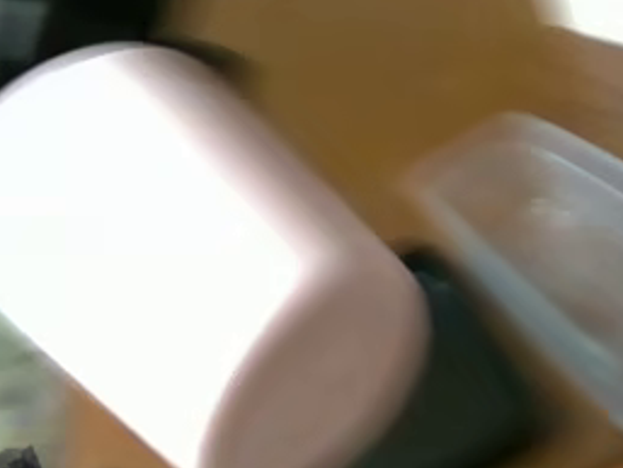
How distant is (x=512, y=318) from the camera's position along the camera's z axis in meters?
0.64

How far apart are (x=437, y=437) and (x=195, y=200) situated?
0.47m

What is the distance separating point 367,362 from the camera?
0.16 m

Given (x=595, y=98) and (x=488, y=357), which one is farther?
(x=595, y=98)

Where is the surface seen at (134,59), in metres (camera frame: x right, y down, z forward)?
(-0.039, -0.039, 0.179)

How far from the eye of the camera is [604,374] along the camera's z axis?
48.0cm

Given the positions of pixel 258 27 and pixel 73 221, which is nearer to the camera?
pixel 73 221

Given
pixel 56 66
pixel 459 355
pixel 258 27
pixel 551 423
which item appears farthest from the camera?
pixel 258 27

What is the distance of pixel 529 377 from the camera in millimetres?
594

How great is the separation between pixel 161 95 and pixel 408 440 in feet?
1.57

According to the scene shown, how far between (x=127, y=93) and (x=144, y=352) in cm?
5.7

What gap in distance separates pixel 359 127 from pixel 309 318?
3.068 ft

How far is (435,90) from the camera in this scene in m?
1.07

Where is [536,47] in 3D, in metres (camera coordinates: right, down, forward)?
(0.314, -0.260, 1.068)

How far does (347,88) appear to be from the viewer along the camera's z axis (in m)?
1.04

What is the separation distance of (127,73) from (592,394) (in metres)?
0.45

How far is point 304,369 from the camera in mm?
152

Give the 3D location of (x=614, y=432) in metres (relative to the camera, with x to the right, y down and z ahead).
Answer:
(0.205, 0.134, 0.518)

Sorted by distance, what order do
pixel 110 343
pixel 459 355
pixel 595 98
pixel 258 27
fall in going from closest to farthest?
1. pixel 110 343
2. pixel 459 355
3. pixel 595 98
4. pixel 258 27

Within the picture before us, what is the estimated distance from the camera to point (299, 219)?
154 millimetres

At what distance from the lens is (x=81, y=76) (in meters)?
0.17

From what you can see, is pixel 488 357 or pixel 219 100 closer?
pixel 219 100

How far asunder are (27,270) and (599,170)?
55.3 cm
